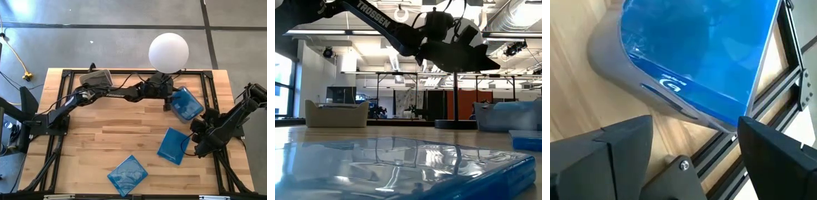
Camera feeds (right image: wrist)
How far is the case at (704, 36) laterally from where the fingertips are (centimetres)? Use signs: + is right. 1.4
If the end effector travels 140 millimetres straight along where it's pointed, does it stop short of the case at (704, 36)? No
